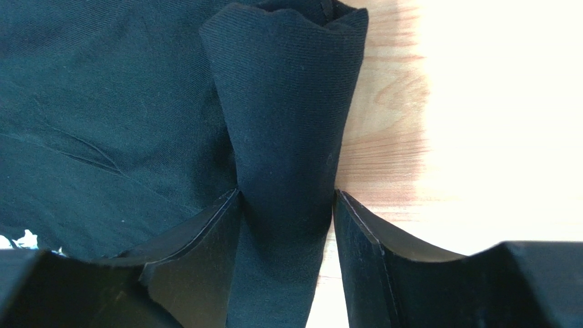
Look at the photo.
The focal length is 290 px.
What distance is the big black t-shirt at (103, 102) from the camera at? It's 155 millimetres away.
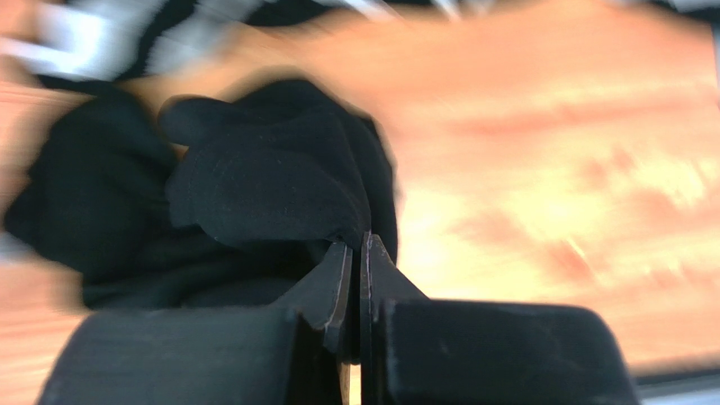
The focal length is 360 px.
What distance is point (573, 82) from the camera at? It's 339 millimetres away.
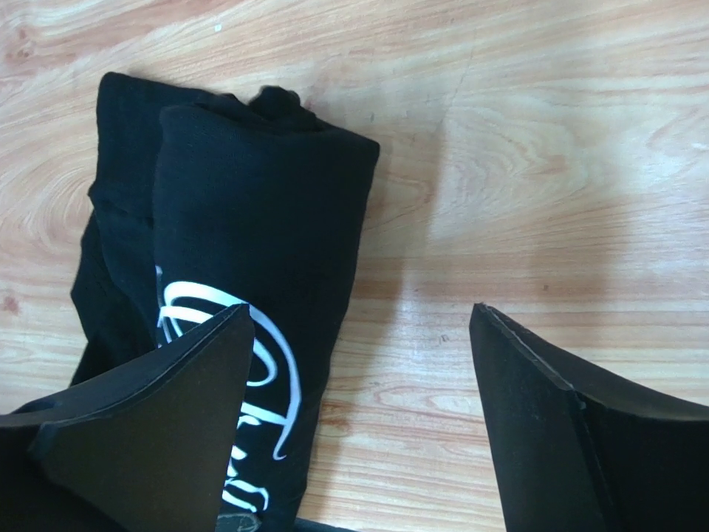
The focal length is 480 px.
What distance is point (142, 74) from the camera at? It's 247 millimetres away.
